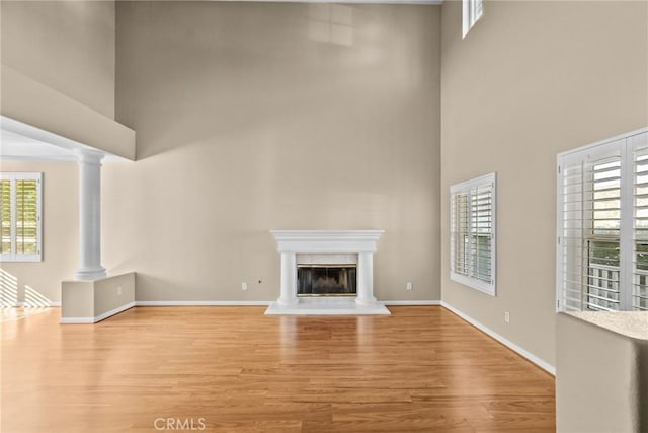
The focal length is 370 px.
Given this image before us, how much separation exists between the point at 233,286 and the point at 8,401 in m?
3.53

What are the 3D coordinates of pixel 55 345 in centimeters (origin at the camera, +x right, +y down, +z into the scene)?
(-309, 148, 425)

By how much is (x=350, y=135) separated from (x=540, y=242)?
3.63 metres

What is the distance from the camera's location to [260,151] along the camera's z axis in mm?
6371

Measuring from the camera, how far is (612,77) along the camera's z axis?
2709mm

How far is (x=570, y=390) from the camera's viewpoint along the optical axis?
1.34 meters

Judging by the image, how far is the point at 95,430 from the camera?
99.1 inches

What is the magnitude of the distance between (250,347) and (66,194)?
4.51m

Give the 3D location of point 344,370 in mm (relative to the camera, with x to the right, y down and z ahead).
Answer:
(196, 1451, 3482)

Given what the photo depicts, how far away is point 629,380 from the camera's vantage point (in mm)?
1096

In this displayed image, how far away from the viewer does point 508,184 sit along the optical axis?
416 cm

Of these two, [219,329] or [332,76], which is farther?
[332,76]

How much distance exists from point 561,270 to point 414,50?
4.66m

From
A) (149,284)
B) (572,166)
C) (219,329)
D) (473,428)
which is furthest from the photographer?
(149,284)

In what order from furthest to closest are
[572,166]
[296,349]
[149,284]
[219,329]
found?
[149,284] → [219,329] → [296,349] → [572,166]

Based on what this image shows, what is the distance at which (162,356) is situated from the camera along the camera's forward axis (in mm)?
3889

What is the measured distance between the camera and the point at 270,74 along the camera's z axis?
252 inches

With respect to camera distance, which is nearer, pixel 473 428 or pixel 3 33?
pixel 473 428

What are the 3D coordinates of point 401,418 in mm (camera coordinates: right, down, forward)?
(556, 1445, 2648)

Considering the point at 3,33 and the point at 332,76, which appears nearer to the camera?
the point at 3,33

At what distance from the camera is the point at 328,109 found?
6395 mm

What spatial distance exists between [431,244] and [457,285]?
939 mm

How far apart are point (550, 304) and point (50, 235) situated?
23.9ft
